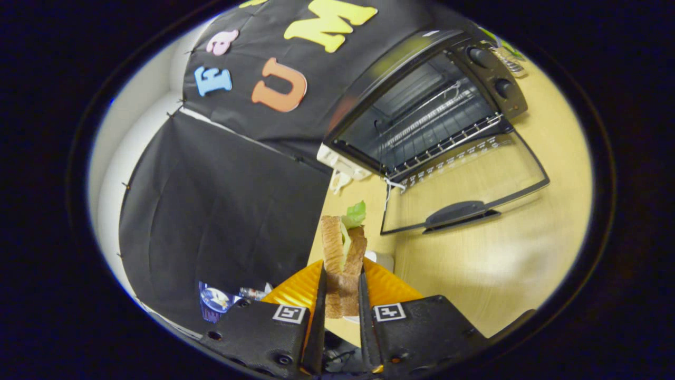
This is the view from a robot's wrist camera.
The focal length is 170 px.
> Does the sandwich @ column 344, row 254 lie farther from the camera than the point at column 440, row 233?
no
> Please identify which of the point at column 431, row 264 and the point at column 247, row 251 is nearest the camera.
the point at column 431, row 264
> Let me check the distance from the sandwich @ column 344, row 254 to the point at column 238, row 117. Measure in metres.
approximately 1.115 m
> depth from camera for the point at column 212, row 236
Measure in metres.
approximately 0.747 m
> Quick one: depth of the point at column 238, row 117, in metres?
approximately 0.811 m
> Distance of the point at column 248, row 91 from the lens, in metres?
approximately 0.649 m
